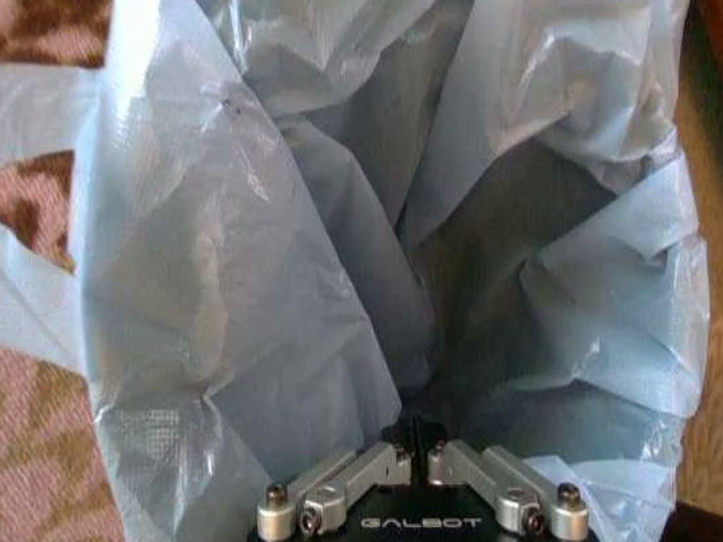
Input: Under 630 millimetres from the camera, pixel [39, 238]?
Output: yes
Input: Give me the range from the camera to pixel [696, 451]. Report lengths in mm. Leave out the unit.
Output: 590
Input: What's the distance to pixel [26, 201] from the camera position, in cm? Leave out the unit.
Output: 31.2
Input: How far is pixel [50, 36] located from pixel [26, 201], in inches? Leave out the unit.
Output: 3.6
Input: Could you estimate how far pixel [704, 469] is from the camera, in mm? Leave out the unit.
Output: 597
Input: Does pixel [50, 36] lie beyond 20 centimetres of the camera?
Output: yes
